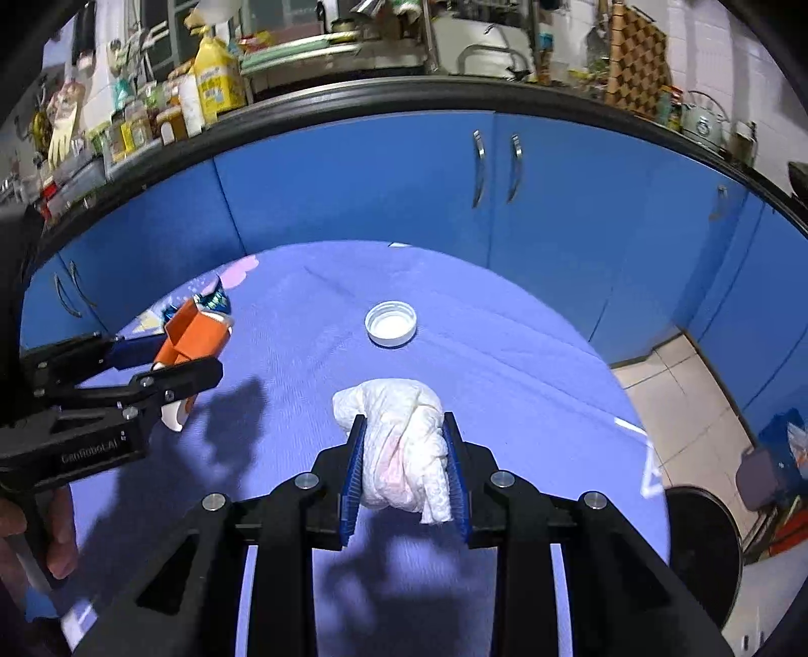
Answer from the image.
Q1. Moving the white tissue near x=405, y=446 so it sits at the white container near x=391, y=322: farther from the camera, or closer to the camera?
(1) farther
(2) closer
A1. 1

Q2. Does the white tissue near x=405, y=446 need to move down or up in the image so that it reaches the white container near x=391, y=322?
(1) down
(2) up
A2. 2

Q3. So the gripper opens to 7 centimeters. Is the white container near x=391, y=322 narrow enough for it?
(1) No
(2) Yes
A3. 2

